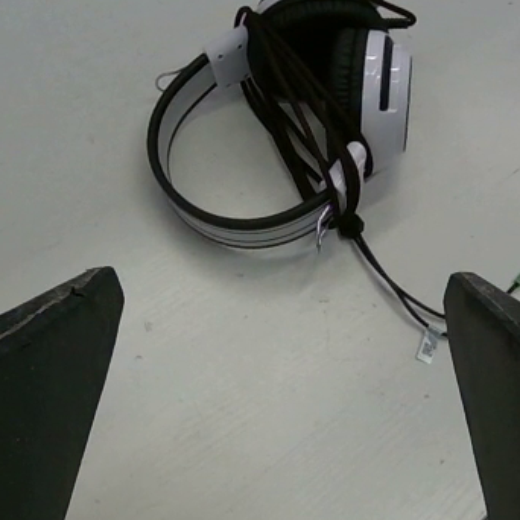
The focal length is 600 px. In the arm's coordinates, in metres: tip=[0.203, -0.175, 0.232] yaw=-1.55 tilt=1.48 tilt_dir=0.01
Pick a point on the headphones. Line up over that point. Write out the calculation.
Headphones: pixel (315, 55)
Going straight down, the gripper lands at: (231, 466)
Error right in the image ≈ 0.034 m
Error up in the image ≈ 0.259 m
Image right, in the arm's axes = (cos(yaw), sin(yaw)) = (cos(-1.55), sin(-1.55)) = (0.021, -1.000)
Image up, in the arm's axes = (-sin(yaw), cos(yaw)) = (1.000, 0.021)
Move = error right * image right + error up * image up = 0.034 * (0.021, -1.000) + 0.259 * (1.000, 0.021) = (0.260, -0.029) m
New position = tip + move = (0.203, -0.175) + (0.260, -0.029) = (0.463, -0.204) m
Length of the move = sqrt(0.260^2 + (-0.029)^2) = 0.262 m
Lined up already (within 0.02 m)? 0.262 >= 0.02, so no
